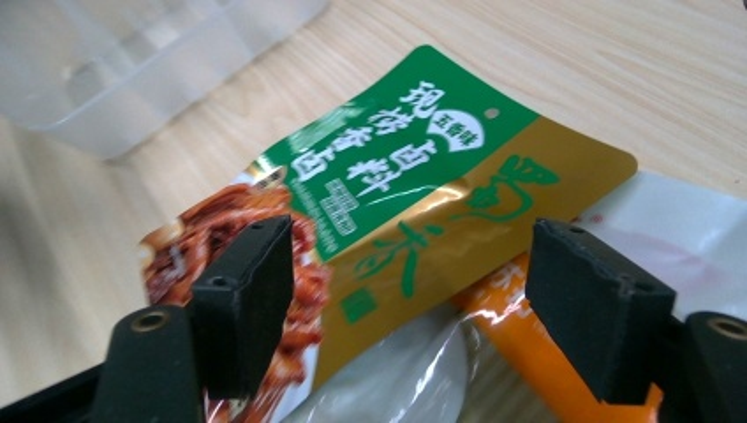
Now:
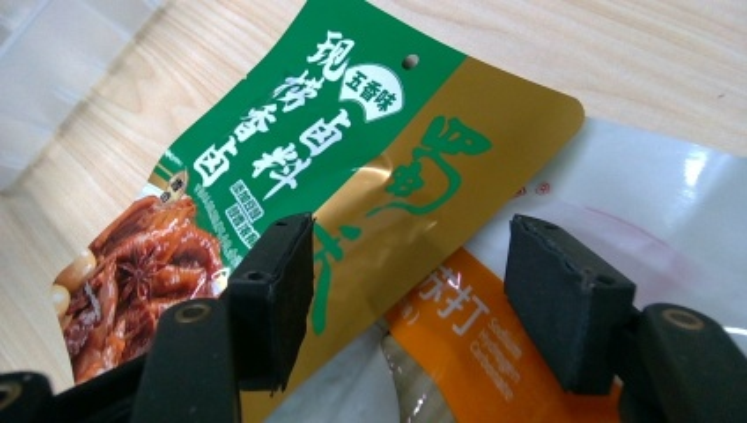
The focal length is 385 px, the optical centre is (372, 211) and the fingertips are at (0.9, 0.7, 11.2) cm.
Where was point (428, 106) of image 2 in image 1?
[506, 147]
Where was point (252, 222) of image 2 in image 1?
[346, 212]
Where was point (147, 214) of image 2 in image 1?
[241, 196]
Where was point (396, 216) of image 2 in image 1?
[476, 222]
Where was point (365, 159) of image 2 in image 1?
[449, 178]
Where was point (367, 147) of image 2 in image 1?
[450, 169]
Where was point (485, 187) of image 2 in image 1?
[552, 208]
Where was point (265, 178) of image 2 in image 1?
[358, 181]
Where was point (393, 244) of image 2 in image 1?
[474, 240]
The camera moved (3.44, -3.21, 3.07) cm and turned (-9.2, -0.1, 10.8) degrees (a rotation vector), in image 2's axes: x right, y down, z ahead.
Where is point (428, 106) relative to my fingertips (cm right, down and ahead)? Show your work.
In image 1: (506, 147)
Lens distortion: small
With the camera's turn undone = (506, 147) rotated by (9.2, 0.1, -10.8) degrees = (492, 56)
Parallax in x = 492 - 428 = 64 px
Pixels from centre = 492 - 372 = 120 px
Depth = (focal length * move right - pixels from centre * move ahead) / parallax = (385 * 3.44 - 120 * 3.07) / 64 = (1324.4 - 368.4) / 64 = 956 / 64 = 14.9 cm
Right of the camera = (x - centre x) * depth / focal length = (428 - 372) * 14.9 / 385 = 2.2 cm
Down from the camera = (y - centre y) * depth / focal length = (106 - 211) * 14.9 / 385 = -4.1 cm
Offset = (right, down, depth) - fingertips = (2.2, -4.1, 14.9) - (0.9, 0.7, 11.2) = (1.3, -4.8, 3.7) cm
Between the fingers? no
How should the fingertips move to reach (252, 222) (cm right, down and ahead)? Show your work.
In image 1: (346, 212)
Lens distortion: small
With the camera's turn undone = (346, 212) rotated by (9.2, 0.1, -10.8) degrees = (341, 155)
Parallax in x = 341 - 252 = 89 px
Pixels from centre = 341 - 372 = -31 px
Depth = (focal length * move right - pixels from centre * move ahead) / parallax = (385 * 3.44 - (-31) * 3.07) / 89 = (1324.4 - (-95.17)) / 89 = 1419.57 / 89 = 16.0 cm
Right of the camera = (x - centre x) * depth / focal length = (252 - 372) * 16.0 / 385 = -5.0 cm
Down from the camera = (y - centre y) * depth / focal length = (222 - 211) * 16.0 / 385 = 0.5 cm
Offset = (right, down, depth) - fingertips = (-5.0, 0.5, 16.0) - (0.9, 0.7, 11.2) = (-5.9, -0.2, 4.8) cm
Between the fingers? no
